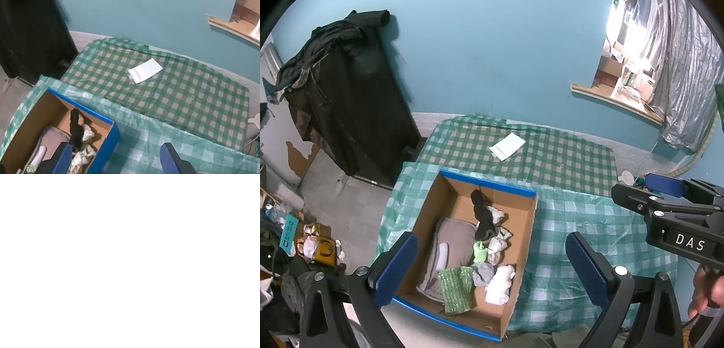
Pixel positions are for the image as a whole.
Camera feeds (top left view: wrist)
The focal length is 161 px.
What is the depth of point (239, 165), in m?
0.327
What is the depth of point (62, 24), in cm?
108.8
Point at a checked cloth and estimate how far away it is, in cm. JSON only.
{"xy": [175, 97], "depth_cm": 82.0}
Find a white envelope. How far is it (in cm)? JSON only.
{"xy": [145, 70], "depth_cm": 92.9}
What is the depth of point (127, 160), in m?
0.397
